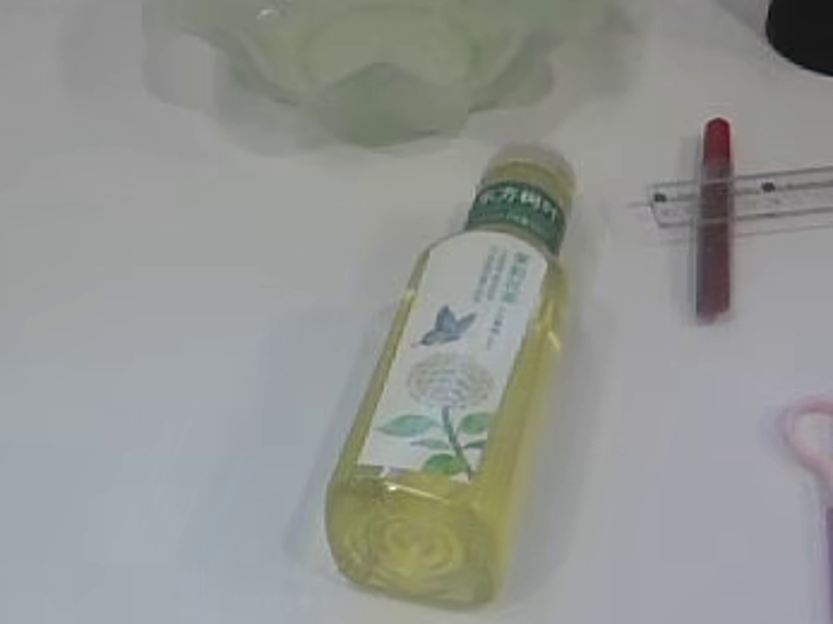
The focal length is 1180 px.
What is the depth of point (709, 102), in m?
0.59
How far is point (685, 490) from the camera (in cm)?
44.2
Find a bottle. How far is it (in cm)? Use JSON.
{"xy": [423, 500], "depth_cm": 36.8}
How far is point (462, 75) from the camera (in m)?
0.59
